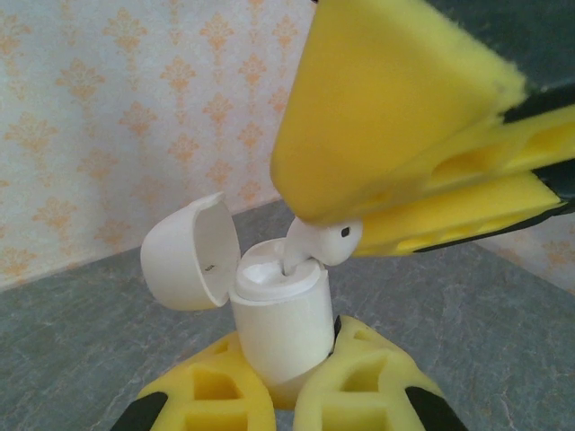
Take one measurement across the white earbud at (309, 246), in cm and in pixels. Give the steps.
Physical size ≈ 1.6 cm
Endpoints: (284, 245), (354, 249)
Apparent size = sqrt((354 - 284)^2 + (249 - 245)^2) = 70 px
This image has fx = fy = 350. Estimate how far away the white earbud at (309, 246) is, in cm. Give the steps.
Distance from the camera = focal length * physical size / apparent size = 350 * 1.6 / 70 = 8.0 cm
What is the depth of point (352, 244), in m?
0.08
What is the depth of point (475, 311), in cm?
56.5
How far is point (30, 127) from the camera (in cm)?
46.6
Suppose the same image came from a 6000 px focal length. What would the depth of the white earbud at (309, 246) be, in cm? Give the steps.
Distance from the camera = focal length * physical size / apparent size = 6000 * 1.6 / 70 = 137.1 cm
